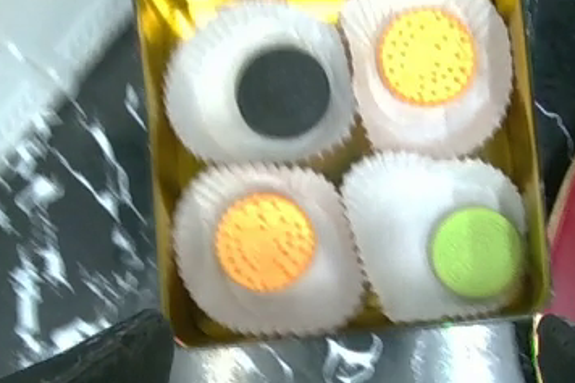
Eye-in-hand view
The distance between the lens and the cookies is 307mm.
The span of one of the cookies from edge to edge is 48mm.
